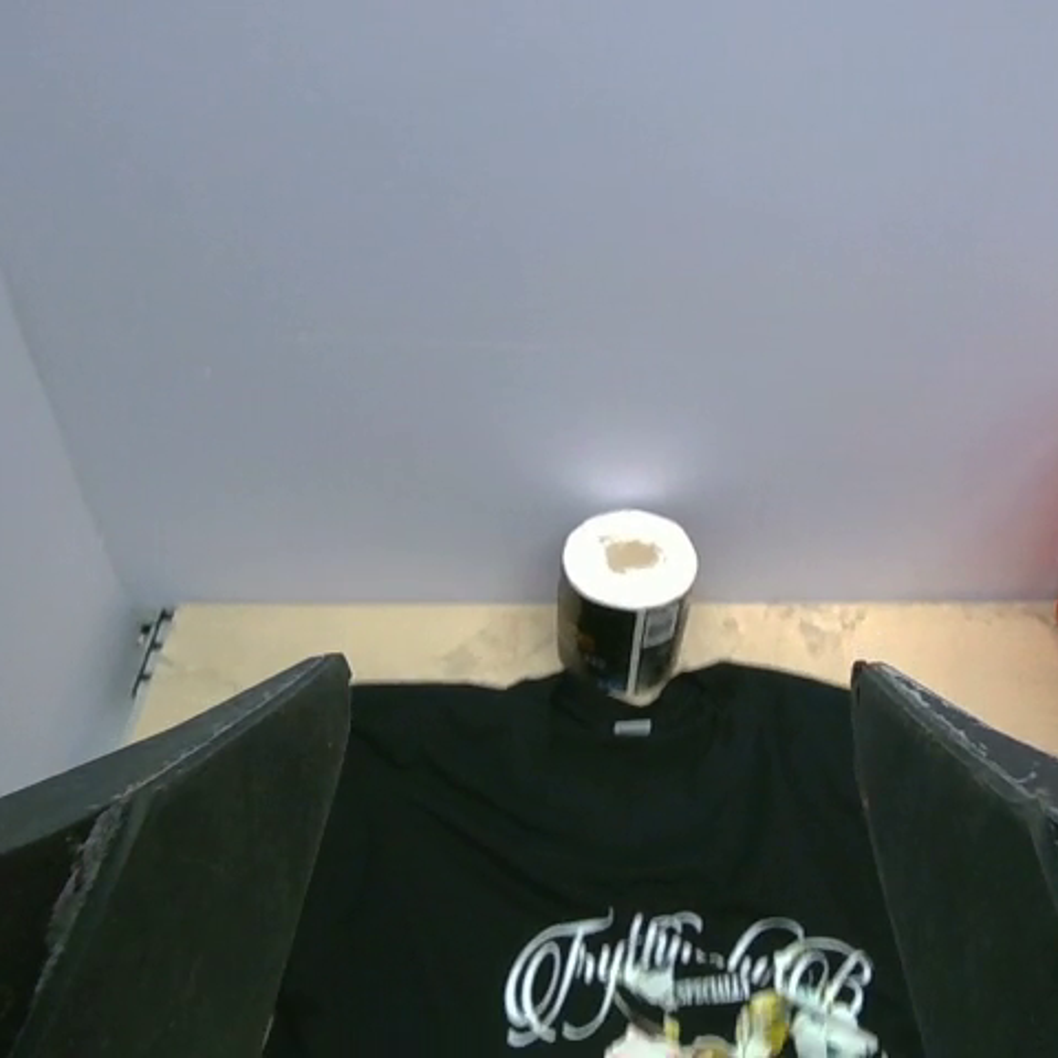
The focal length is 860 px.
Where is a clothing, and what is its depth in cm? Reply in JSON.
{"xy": [565, 871], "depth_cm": 54.4}
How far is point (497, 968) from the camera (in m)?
0.502
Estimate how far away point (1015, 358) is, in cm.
62.1
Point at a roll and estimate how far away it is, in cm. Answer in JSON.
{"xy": [627, 560], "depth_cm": 62.3}
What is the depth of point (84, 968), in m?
0.076
